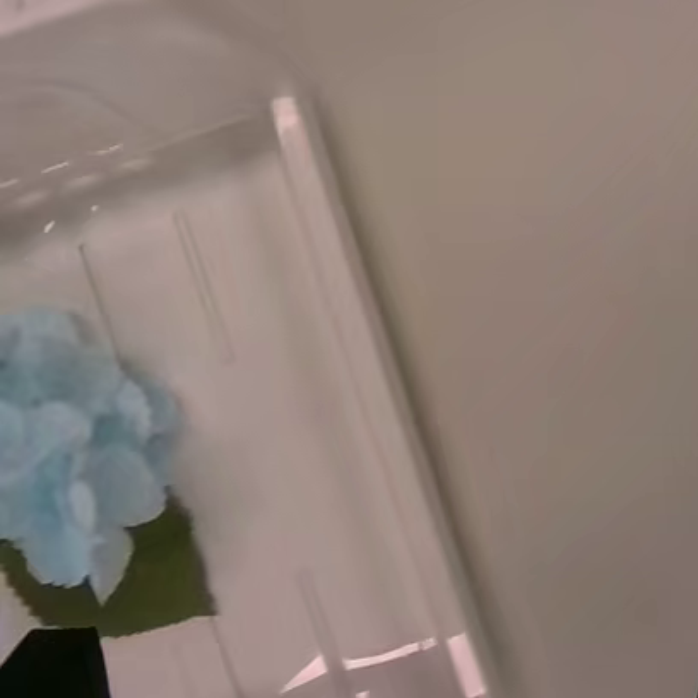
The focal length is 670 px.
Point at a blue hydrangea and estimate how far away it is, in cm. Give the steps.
Location: (77, 449)
Endpoints: (89, 336), (89, 582)
Span in the image = 582 - 336 = 246 px
True span ≈ 12.0 cm
Depth = focal length × true span / span in the image = 670 × 12.0 / 246 = 32.7 cm
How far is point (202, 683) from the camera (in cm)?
32.9
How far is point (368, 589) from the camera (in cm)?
33.2
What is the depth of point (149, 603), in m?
0.330
